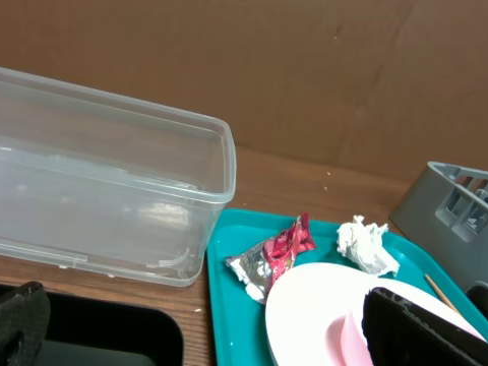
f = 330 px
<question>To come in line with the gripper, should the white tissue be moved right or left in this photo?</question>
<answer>Left.</answer>
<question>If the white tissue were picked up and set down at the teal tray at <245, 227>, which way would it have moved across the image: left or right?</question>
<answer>Left.</answer>
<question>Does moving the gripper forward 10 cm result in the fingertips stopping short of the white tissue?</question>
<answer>Yes.</answer>
